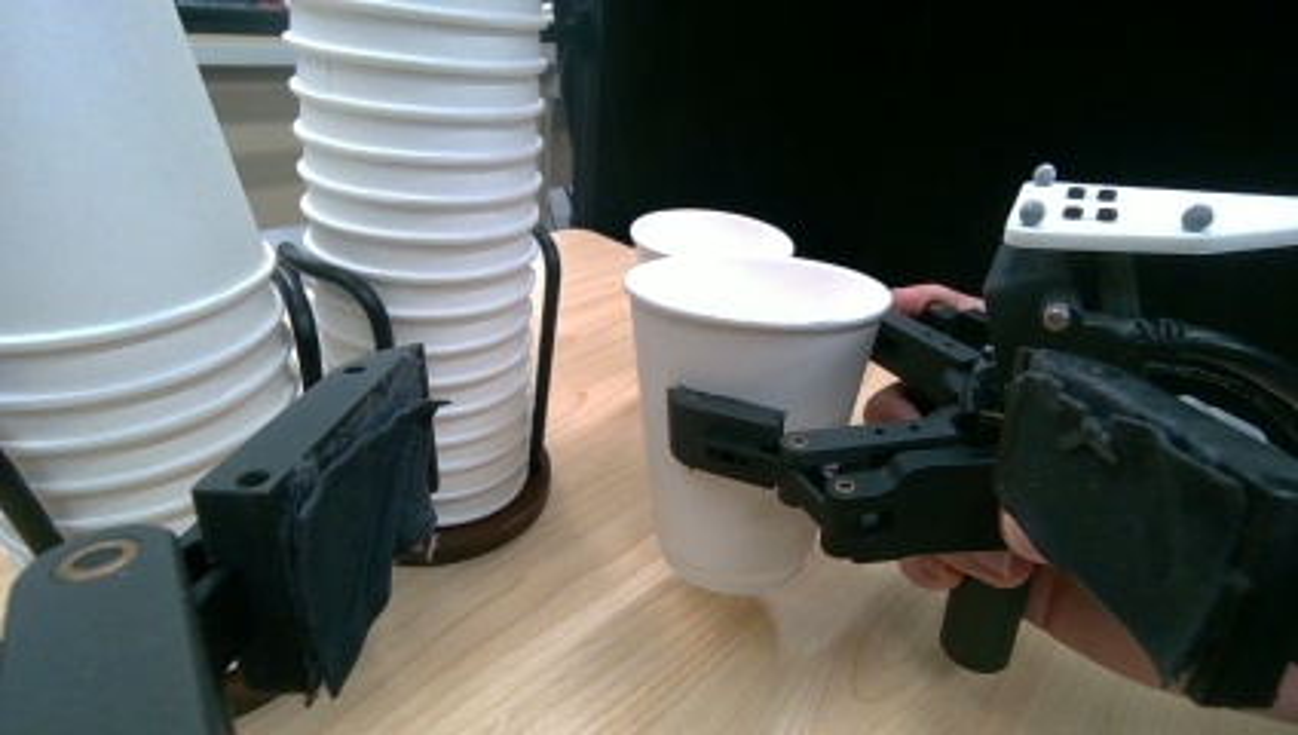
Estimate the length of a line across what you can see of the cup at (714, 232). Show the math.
Real span ≈ 8.8 cm
Opposite edges: (632, 236), (782, 230)
Span in pixels = √((782 - 632)² + (236 - 230)²) = 150 px
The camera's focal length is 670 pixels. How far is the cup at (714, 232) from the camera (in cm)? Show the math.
Distance = focal length × real span / span in pixels = 670 × 8.8 / 150 = 39.3 cm
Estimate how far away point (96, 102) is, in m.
0.15
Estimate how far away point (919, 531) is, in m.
0.17
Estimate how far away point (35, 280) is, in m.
0.15
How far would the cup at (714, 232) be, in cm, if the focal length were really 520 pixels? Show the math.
Distance = focal length × real span / span in pixels = 520 × 8.8 / 150 = 30.5 cm
